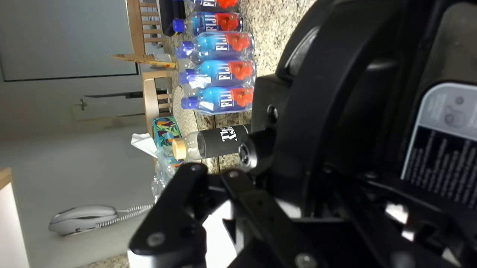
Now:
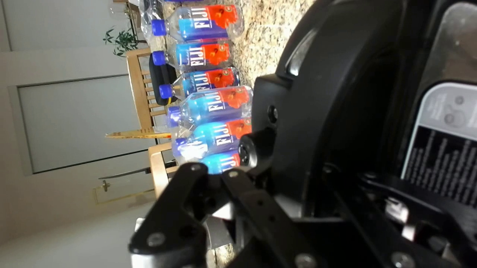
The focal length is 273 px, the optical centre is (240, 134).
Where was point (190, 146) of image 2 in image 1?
[197, 77]
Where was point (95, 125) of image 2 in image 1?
[73, 40]
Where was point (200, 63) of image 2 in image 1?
[211, 4]
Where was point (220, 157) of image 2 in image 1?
[220, 90]
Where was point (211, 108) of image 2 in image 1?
[217, 48]
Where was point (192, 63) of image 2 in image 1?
[204, 3]
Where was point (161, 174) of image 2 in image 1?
[152, 100]
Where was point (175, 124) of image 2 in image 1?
[184, 56]
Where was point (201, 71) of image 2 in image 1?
[210, 12]
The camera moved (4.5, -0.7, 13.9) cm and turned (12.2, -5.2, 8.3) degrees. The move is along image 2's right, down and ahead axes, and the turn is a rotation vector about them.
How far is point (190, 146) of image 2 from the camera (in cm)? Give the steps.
Same point in image 1: (197, 77)
Lens distortion: small
Corrected for the turn = (197, 77) rotated by (-12.2, 5.2, -8.3) degrees = (219, 141)
Parallax in x = 219 − 190 = 29 px
Pixels from centre = 219 − 240 = -21 px
Depth = (focal length × move right − pixels from centre × move ahead) / parallax = (273 × 4.5 − (-21) × 13.9) / 29 = (1228.5 − (-291.9)) / 29 = 1520.4 / 29 = 52.4 cm
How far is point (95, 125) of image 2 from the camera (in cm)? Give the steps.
Same point in image 1: (73, 40)
Lens distortion: small
Corrected for the turn = (73, 40) rotated by (-12.2, 5.2, -8.3) degrees = (104, 125)
Parallax in x = 104 − 95 = 9 px, too small to triangulate
Estimated depth ≈ 353.0 cm
